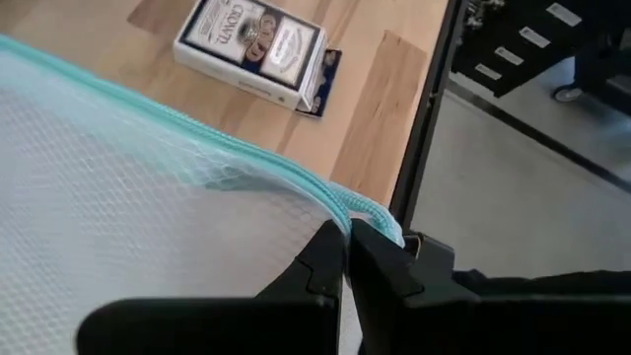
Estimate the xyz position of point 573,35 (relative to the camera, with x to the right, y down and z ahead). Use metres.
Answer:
(0.346, -0.197, 0.429)

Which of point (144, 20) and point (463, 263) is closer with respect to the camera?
point (144, 20)

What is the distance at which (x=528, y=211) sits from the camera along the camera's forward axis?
4.665ft

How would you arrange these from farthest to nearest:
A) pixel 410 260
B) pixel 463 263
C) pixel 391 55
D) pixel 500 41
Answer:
pixel 463 263, pixel 500 41, pixel 391 55, pixel 410 260

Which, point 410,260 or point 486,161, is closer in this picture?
point 410,260

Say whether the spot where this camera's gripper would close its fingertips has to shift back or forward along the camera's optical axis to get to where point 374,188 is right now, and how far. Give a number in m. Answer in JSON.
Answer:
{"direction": "forward", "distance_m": 0.135}

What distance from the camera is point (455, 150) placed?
139.6cm

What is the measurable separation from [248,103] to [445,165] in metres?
1.27

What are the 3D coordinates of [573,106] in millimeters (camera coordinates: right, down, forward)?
(1391, -400, 1722)

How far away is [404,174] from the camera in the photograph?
257 millimetres

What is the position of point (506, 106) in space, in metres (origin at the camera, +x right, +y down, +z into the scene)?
(0.936, -0.370, 1.577)

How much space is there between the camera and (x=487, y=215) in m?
1.35

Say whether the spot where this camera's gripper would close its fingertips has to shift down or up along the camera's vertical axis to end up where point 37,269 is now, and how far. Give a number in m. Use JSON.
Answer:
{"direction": "down", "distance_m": 0.028}

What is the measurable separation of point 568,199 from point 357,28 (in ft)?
5.61

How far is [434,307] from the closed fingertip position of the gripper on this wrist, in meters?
0.06

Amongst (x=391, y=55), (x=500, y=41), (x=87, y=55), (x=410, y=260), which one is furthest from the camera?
(x=500, y=41)

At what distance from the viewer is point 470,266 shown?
1.26 metres

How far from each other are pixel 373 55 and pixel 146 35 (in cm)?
17.9

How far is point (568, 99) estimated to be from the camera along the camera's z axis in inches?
66.22

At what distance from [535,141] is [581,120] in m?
0.40

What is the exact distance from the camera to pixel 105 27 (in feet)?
0.71

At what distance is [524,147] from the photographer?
5.009 feet

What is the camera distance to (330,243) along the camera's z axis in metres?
0.08

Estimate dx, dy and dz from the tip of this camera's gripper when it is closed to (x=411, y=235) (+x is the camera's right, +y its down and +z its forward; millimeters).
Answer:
(46, 14, 84)

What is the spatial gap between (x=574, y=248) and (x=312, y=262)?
6.002 feet

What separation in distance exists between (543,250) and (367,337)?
5.413 feet

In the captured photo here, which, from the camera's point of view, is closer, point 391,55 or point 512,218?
point 391,55
